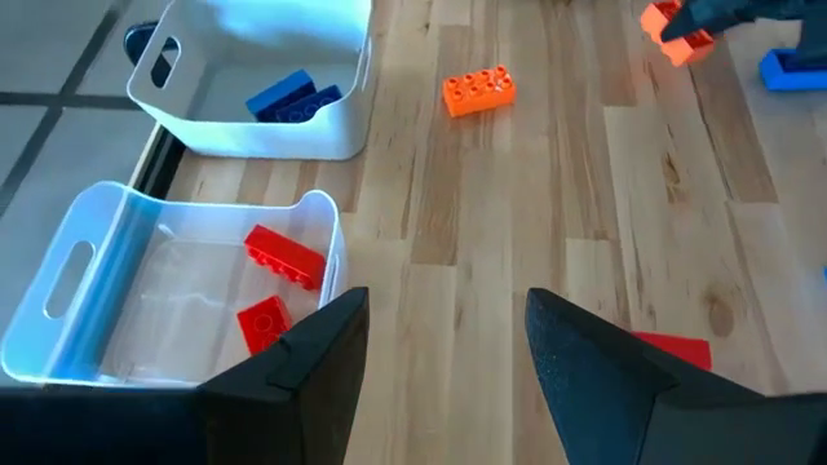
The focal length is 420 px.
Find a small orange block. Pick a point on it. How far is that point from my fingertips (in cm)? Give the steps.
Where the fingertips would meet: at (455, 309), depth ≈ 11.0 cm
Small orange block: at (481, 91), depth ≈ 38.8 cm
Ahead = object depth - fingertip depth = 38.8 - 11.0 = 27.8 cm
Right of the fingertips ≈ 5.0 cm
Down from the fingertips ≈ -15.4 cm
Distance = sqrt(ahead^2 + right^2 + down^2) = sqrt(27.8^2 + 5.0^2 + (-15.4)^2) = 32.2 cm
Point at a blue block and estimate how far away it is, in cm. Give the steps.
Location: (293, 88)
Edges: (254, 114), (310, 80)
Apparent size = sqrt((310 - 254)^2 + (114 - 80)^2) = 66 px
Physical size ≈ 6.1 cm
Distance from the camera = focal length * physical size / apparent size = 420 * 6.1 / 66 = 38.8 cm
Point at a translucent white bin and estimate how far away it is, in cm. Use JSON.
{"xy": [145, 331], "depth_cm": 32.7}
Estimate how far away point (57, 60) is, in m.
1.72
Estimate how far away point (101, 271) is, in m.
0.31
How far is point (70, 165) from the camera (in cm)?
148.2
